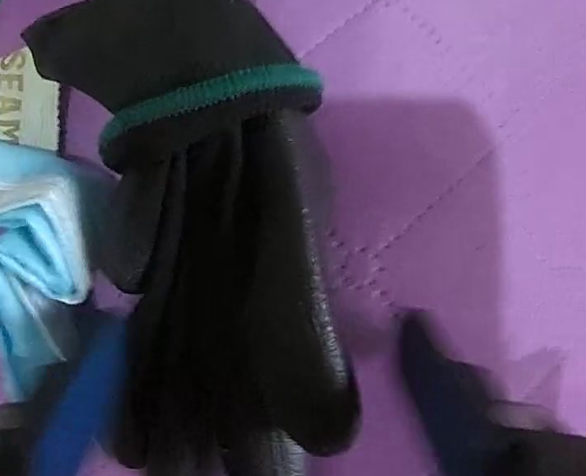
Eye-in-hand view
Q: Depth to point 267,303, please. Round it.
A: approx. 10 centimeters
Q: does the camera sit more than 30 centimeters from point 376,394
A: no
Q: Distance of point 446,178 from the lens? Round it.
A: approx. 13 centimeters
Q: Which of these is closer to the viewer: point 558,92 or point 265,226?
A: point 265,226
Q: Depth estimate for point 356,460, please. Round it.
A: approx. 13 centimeters
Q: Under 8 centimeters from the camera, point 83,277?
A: no
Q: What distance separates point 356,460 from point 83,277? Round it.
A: approx. 9 centimeters
